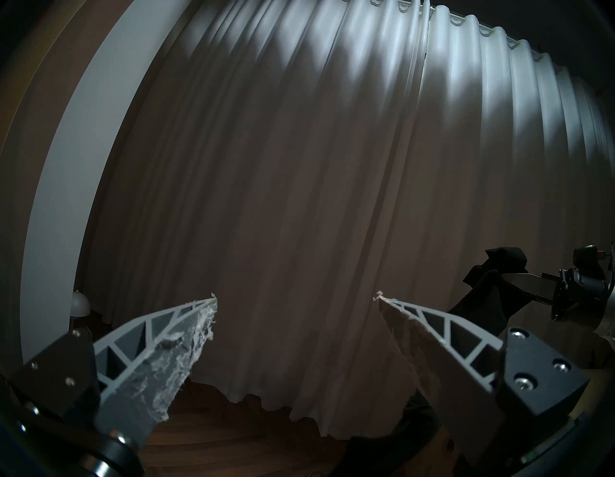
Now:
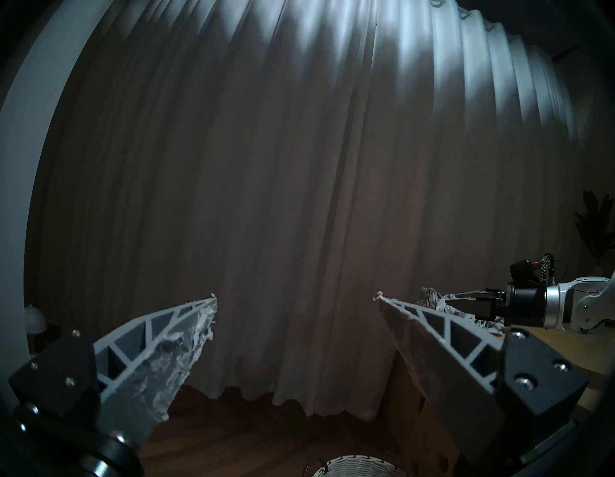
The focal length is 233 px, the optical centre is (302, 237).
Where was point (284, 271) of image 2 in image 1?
[316, 288]
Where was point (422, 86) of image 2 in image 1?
[469, 115]
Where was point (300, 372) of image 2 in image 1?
[321, 391]
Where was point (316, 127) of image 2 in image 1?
[360, 152]
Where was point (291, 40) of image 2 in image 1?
[342, 69]
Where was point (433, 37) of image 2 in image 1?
[482, 67]
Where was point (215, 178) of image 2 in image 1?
[261, 195]
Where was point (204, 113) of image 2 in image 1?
[258, 135]
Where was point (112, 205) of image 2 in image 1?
[168, 210]
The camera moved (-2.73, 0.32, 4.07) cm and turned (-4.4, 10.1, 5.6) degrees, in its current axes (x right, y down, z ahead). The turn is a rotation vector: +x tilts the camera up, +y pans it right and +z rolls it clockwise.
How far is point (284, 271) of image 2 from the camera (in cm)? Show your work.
Same point in image 1: (316, 288)
Lens distortion: small
Corrected for the turn = (316, 288) rotated by (4.4, -10.1, -5.6) degrees = (279, 270)
Parallax in x = 279 - 284 = -5 px, too small to triangulate
Depth by eye ≈ 115.8 cm
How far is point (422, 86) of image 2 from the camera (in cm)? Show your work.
Same point in image 1: (469, 115)
Lens distortion: too large to triangulate
Depth by eye ≈ 121.5 cm
